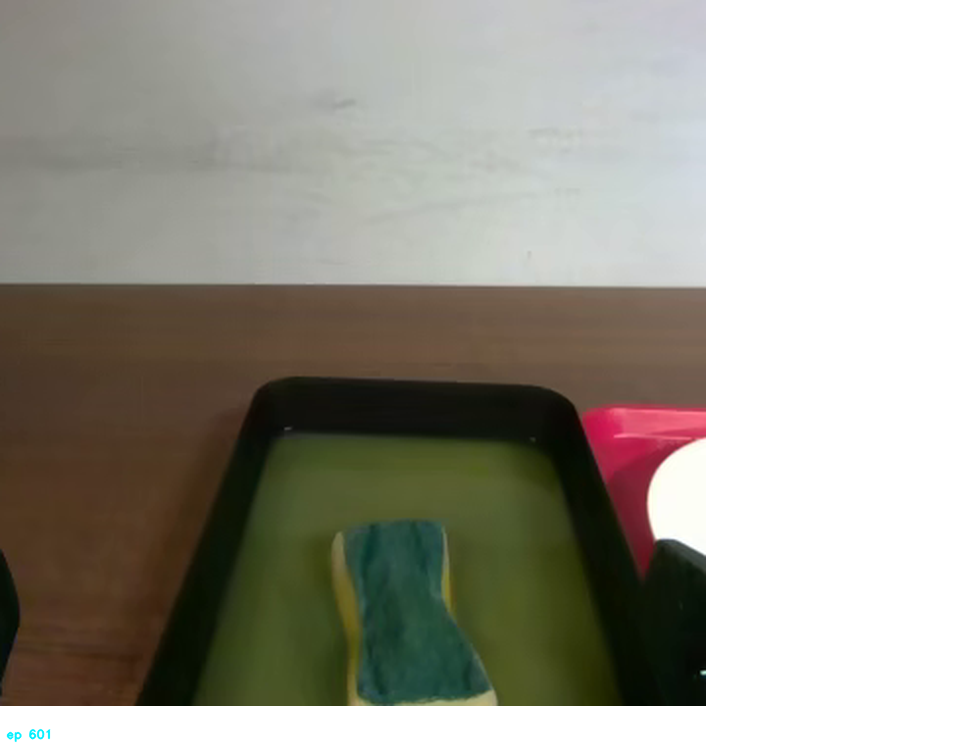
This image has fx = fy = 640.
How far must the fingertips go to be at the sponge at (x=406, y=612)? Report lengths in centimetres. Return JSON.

{"value_cm": 18.1}

